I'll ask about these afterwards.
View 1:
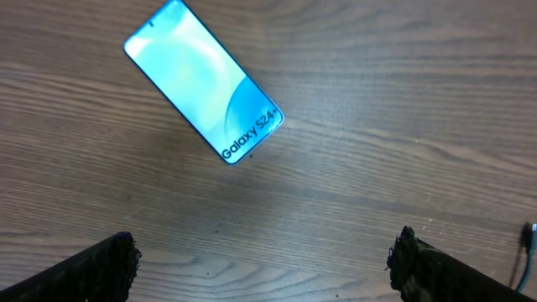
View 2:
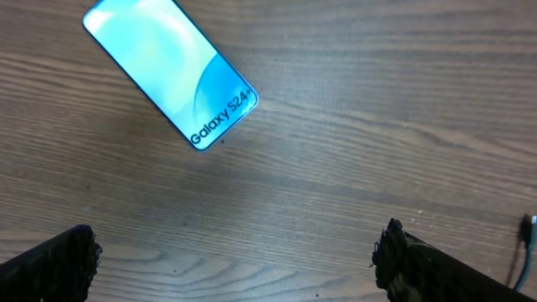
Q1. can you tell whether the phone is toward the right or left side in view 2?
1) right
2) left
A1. 2

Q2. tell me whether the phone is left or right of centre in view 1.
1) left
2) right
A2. 1

